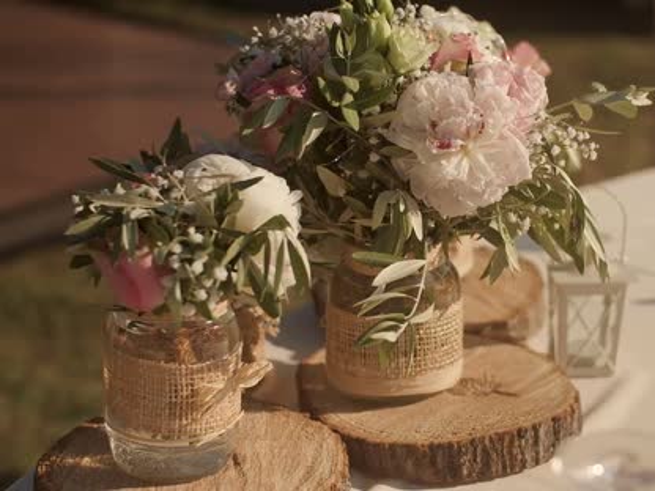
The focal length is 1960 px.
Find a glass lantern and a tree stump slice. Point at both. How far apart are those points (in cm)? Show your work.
Glass lantern: at (586, 318), depth ≈ 169.2 cm
Tree stump slice: at (455, 419), depth ≈ 154.3 cm
Gap in the image plane ≈ 13.4 cm
Depth gap = 169.2 − 154.3 = 14.9 cm
Straight-line distance = √(gap in the image plane² + depth gap²) = √(13.4² + 14.9²) = 20.0 cm
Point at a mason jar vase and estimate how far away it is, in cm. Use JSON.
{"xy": [170, 394], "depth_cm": 139.2}
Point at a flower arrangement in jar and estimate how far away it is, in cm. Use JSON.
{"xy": [183, 298], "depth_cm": 132.7}
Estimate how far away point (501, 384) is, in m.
1.603
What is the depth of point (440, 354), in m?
1.552
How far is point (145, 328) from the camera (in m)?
1.380
